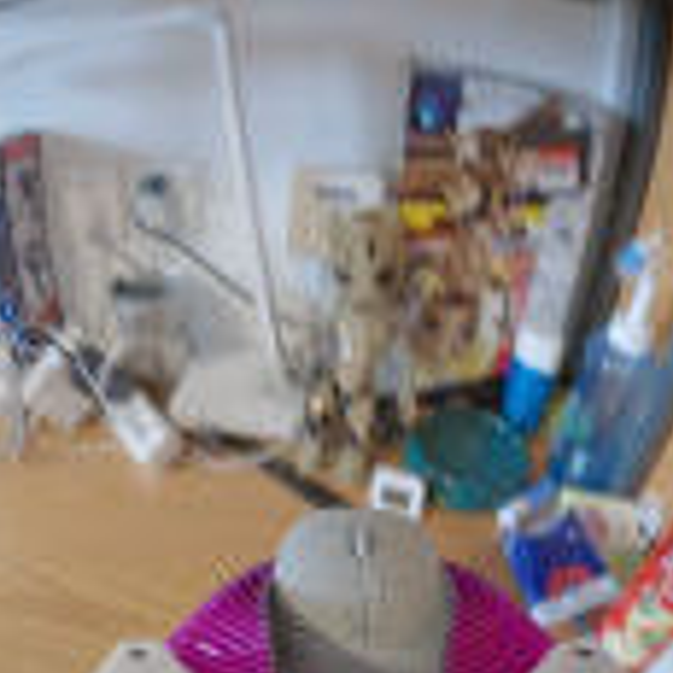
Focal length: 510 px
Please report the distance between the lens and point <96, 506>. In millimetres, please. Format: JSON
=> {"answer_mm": 416}
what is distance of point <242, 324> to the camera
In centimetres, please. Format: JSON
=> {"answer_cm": 60.2}
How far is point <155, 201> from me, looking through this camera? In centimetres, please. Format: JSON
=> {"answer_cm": 51.9}
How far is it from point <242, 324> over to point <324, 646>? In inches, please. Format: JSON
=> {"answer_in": 20.1}
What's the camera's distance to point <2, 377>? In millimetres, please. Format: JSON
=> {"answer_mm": 493}
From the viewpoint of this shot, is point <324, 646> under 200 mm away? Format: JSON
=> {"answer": true}
